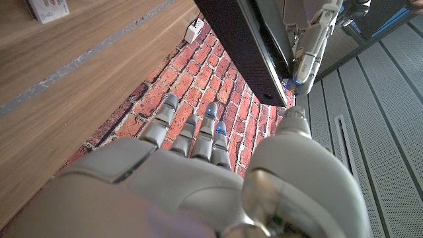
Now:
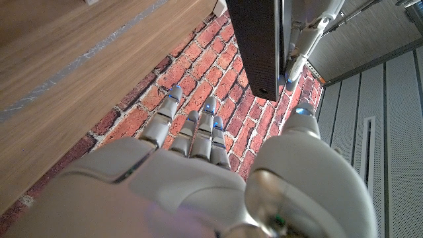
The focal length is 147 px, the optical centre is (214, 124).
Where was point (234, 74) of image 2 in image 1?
[213, 92]
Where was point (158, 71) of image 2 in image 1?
[133, 98]
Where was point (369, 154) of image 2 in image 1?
[347, 149]
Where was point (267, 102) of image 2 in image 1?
[248, 115]
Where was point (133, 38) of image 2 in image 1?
[102, 63]
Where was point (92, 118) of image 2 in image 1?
[55, 160]
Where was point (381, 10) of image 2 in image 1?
hidden
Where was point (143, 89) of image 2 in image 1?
[118, 119]
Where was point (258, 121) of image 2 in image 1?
[243, 134]
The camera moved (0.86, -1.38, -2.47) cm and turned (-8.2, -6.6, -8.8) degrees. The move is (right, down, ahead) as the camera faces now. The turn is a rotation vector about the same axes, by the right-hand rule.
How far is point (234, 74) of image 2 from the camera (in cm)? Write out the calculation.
Match in image 1: (213, 92)
Lens distortion: small
With the camera's turn undone = (213, 92) rotated by (8.2, 6.6, 8.8) degrees = (237, 70)
Shift in y = 70 - 74 = -4 px, too small to triangulate
Depth ≈ 76.1 cm
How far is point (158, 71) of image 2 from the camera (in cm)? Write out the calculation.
Match in image 1: (133, 98)
Lens distortion: small
With the camera's turn undone = (133, 98) rotated by (8.2, 6.6, 8.8) degrees = (157, 67)
Shift in y = 67 - 71 = -4 px, too small to triangulate
Depth ≈ 59.7 cm
